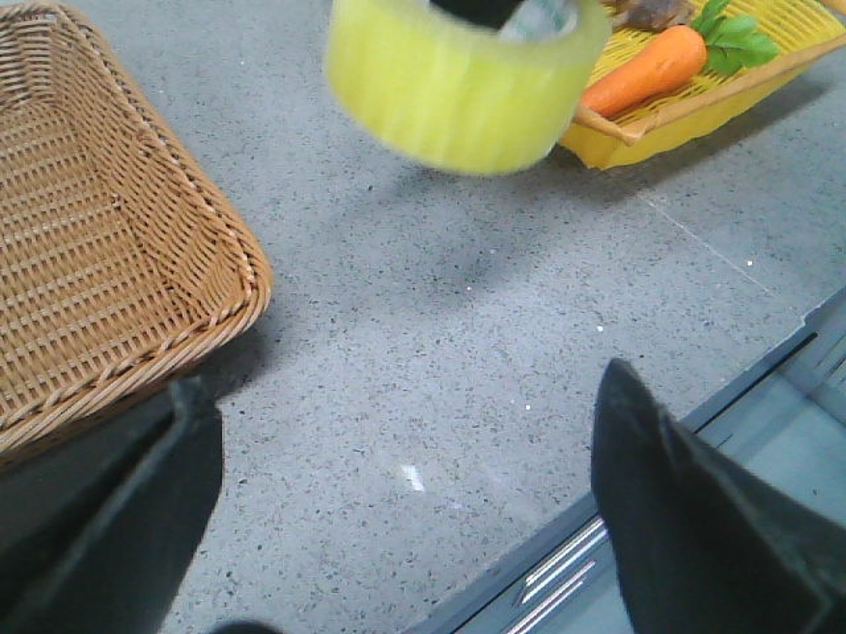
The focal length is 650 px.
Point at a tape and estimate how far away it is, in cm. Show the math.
Pixel: (468, 99)
Opposite edges: (332, 87), (583, 87)
Apparent size = 583 - 332 = 251 px
True size ≈ 9.8 cm
Depth = focal length * true size / apparent size = 650 * 9.8 / 251 = 25.4 cm
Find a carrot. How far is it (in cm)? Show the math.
Pixel: (668, 62)
Opposite edges: (633, 58), (660, 93)
Apparent size = sqrt((660 - 633)^2 + (93 - 58)^2) = 44 px
True size ≈ 3.2 cm
Depth = focal length * true size / apparent size = 650 * 3.2 / 44 = 47.3 cm
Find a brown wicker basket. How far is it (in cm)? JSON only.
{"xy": [134, 271], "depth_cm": 37.2}
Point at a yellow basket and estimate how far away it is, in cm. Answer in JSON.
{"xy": [807, 32], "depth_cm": 51.5}
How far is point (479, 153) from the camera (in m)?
0.249
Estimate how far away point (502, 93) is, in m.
0.233
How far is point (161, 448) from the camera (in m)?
0.086
